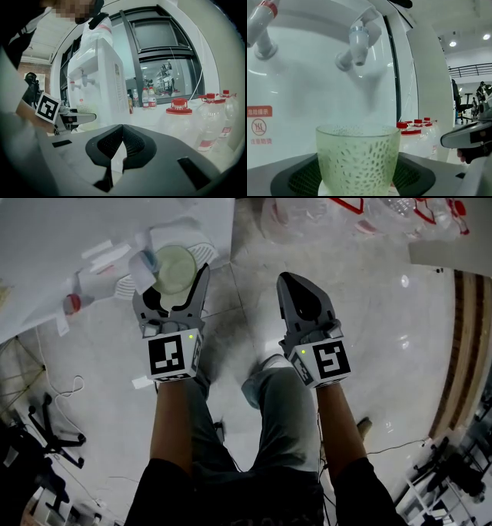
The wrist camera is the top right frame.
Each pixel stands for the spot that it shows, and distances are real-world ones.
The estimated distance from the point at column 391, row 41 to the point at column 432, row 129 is 59.1 inches.
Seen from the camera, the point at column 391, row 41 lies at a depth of 56.5 inches.
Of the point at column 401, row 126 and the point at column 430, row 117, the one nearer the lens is the point at column 401, row 126.
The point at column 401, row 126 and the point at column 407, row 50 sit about 49.6 inches from each other.
